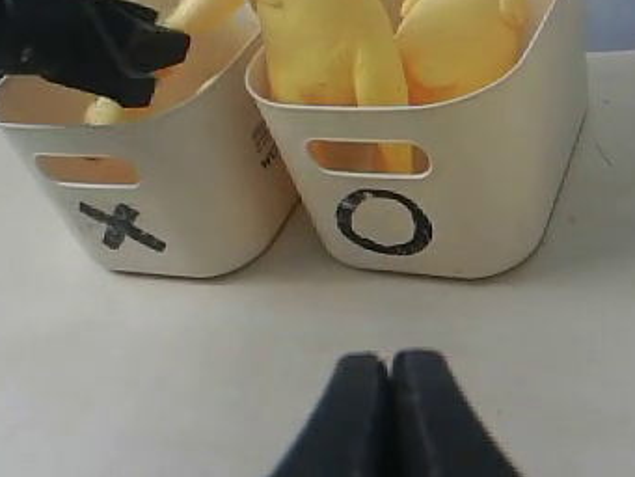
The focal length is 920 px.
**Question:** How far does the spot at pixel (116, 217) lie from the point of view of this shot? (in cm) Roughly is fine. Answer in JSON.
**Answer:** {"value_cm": 62}

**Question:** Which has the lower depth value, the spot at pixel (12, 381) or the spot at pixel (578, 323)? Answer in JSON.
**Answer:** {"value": "spot at pixel (578, 323)"}

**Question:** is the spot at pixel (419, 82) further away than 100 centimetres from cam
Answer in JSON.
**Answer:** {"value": false}

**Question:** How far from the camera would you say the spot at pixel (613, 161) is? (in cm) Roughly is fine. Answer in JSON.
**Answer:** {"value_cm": 61}

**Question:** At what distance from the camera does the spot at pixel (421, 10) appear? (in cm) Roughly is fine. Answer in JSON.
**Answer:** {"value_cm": 58}

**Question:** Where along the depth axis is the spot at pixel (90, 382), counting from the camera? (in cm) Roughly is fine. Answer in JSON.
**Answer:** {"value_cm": 60}

